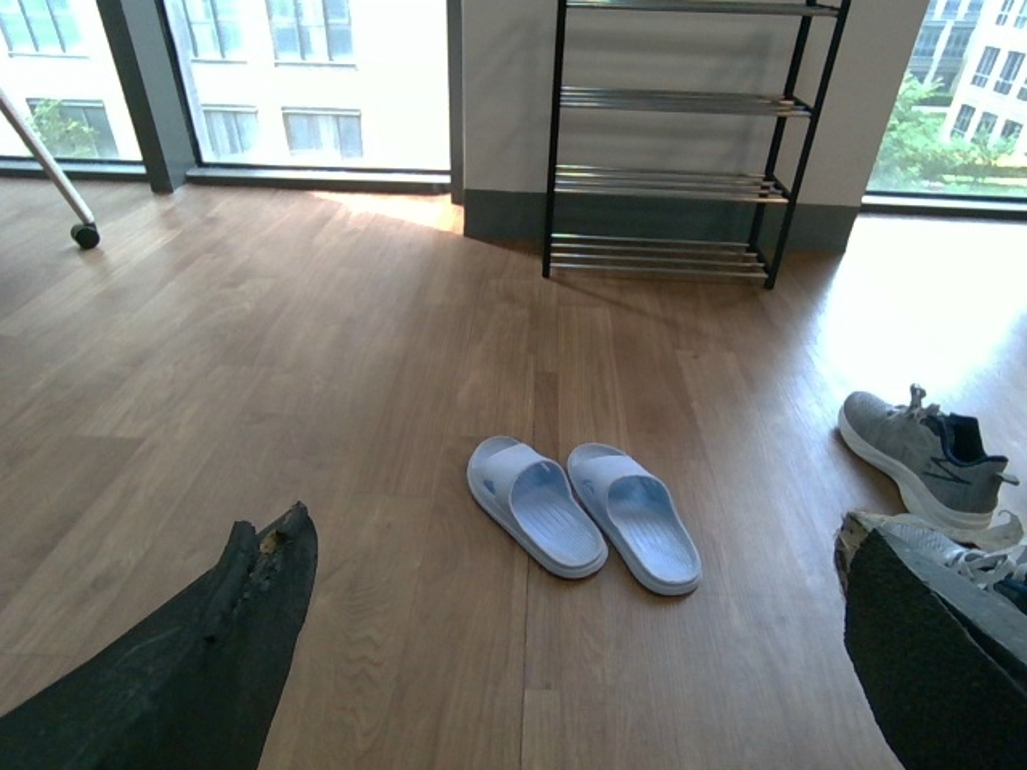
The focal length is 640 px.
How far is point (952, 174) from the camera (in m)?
1.83
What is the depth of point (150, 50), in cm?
175.4
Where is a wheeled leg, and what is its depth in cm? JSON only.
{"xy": [87, 236], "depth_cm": 152.2}
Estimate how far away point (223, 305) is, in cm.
127.5
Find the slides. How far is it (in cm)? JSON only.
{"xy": [556, 525], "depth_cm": 76.1}
